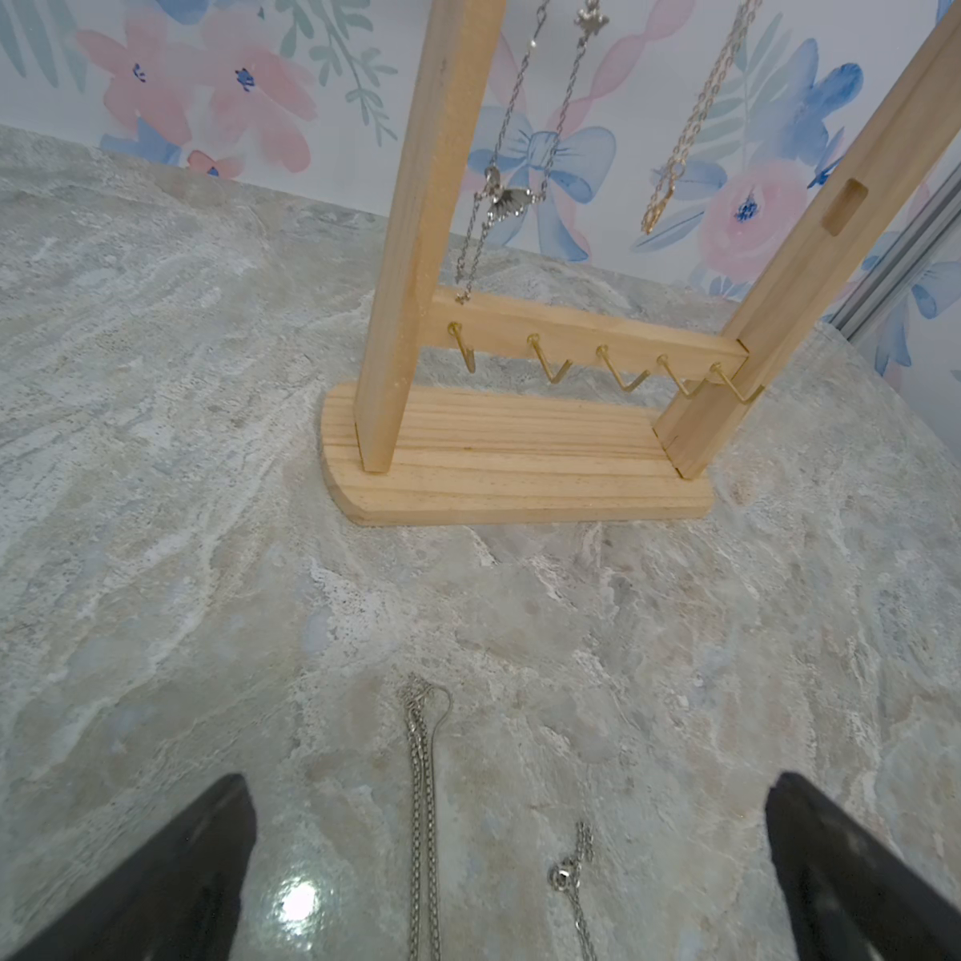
Input: Which side of the gold hook at (x=602, y=351) is its near side to the gripper, left or right, as the camera sees it?
Output: Left
Input: With pixel x growing to the right, is the gripper's x-coordinate smaller or larger than the gold hook at (x=602, y=351)'s in the camera image?
Output: Smaller
